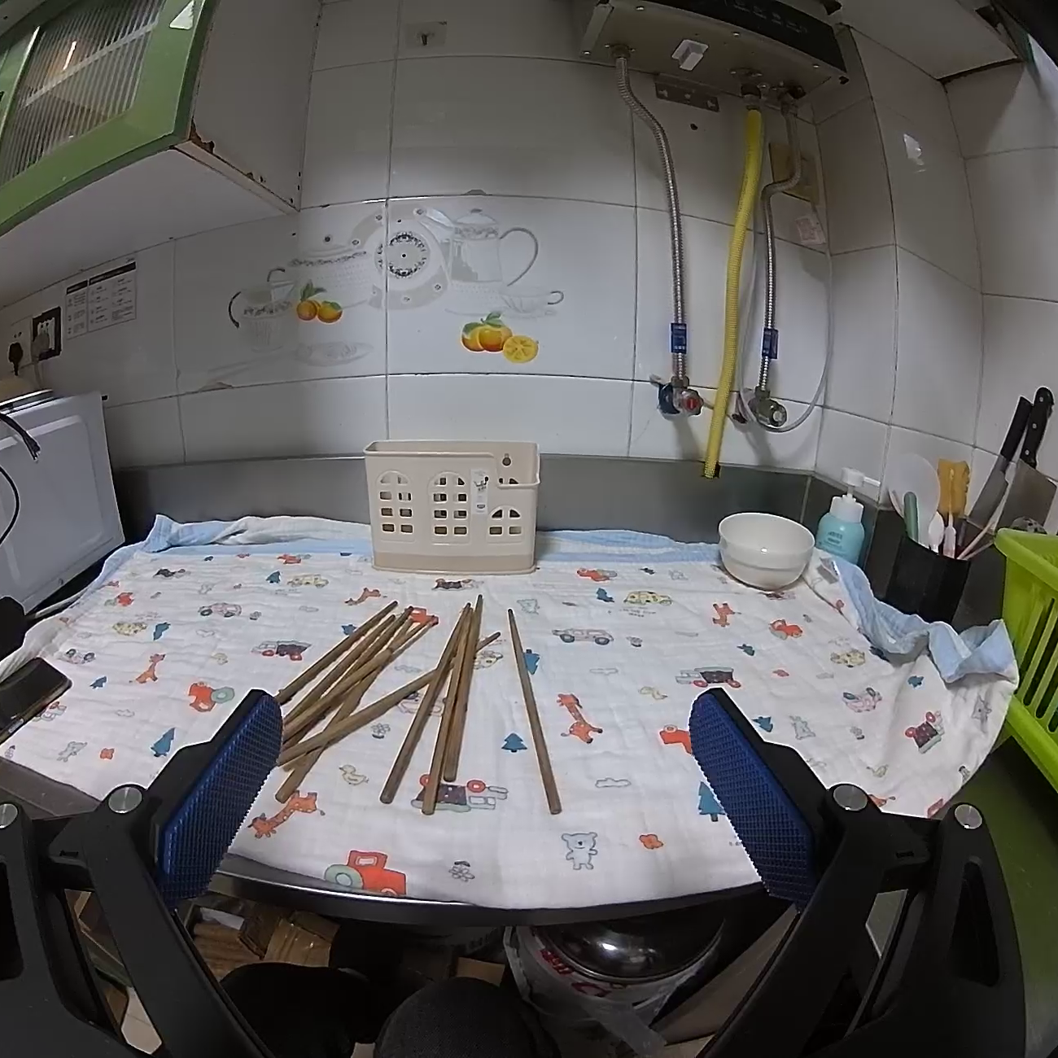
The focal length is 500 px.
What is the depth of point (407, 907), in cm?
22.0
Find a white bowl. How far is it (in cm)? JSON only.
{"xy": [756, 553], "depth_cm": 52.0}
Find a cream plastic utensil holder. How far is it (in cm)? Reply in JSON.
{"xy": [448, 504], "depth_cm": 55.2}
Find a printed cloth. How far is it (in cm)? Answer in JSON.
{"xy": [629, 622], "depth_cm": 48.1}
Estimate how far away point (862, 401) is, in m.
0.529
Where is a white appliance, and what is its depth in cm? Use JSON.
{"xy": [68, 523], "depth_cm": 50.8}
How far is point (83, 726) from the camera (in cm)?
29.8
